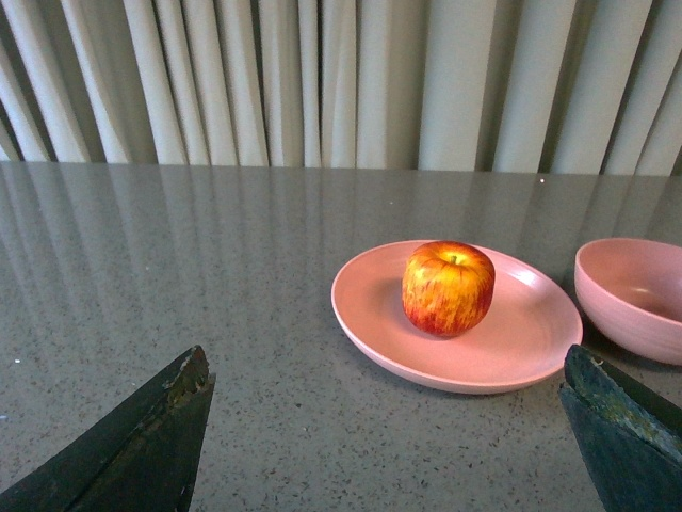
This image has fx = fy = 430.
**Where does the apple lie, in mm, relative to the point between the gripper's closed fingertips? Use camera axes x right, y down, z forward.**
[67, -10, 196]

